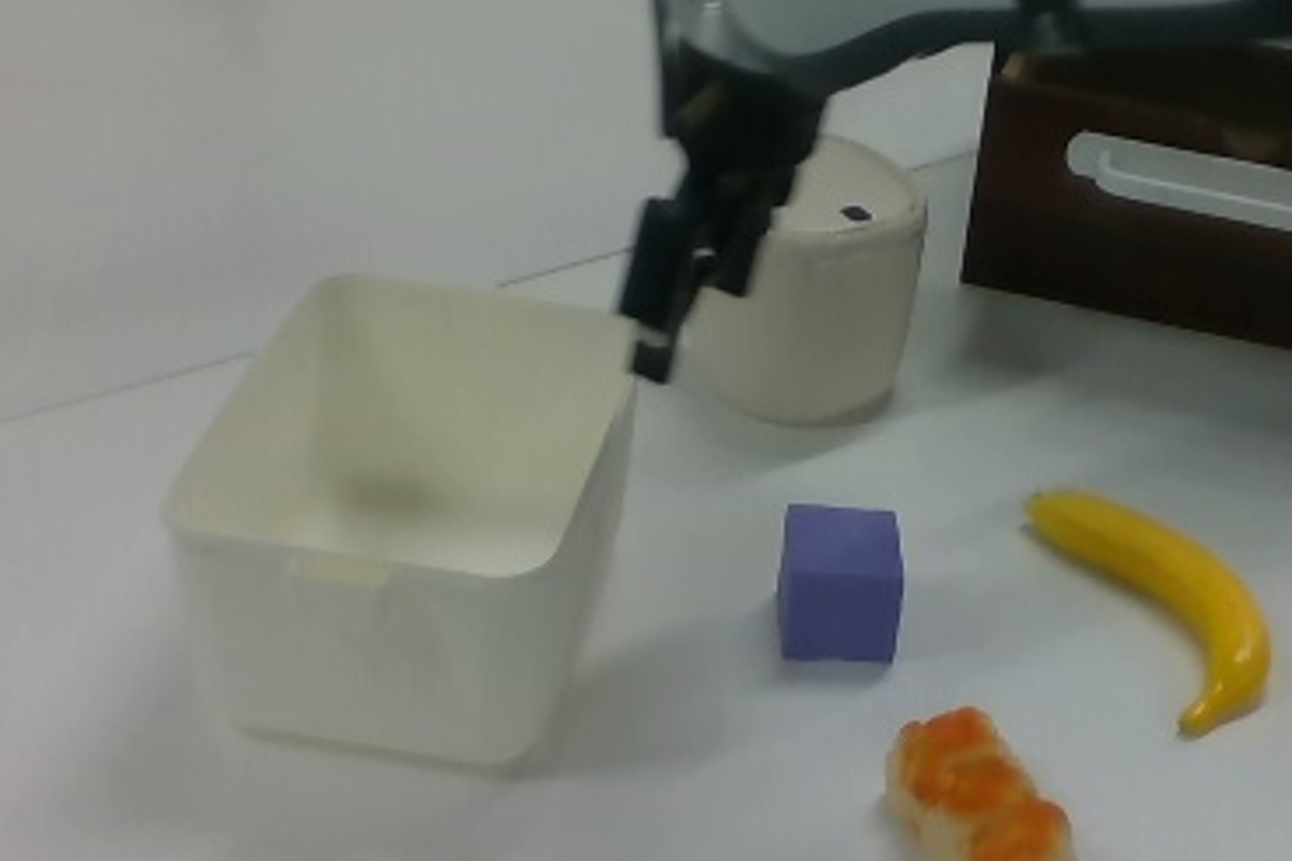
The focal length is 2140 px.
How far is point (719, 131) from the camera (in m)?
0.933
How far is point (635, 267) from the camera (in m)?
0.943
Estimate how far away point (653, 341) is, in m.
0.980
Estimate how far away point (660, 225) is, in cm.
93.1
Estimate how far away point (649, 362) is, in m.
0.990
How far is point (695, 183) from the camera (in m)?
0.951
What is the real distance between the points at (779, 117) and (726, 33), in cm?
4.9
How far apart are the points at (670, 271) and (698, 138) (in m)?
0.060
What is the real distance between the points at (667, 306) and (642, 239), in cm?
3.2
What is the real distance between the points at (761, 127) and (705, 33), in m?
0.051
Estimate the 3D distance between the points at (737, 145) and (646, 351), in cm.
11.2
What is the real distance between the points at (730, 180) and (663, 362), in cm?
9.4
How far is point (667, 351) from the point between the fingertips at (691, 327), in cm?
5.4
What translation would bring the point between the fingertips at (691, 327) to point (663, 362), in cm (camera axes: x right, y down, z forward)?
-1.0, 1.7, -5.0
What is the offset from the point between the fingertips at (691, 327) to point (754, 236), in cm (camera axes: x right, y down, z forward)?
3.0, -4.5, 1.3
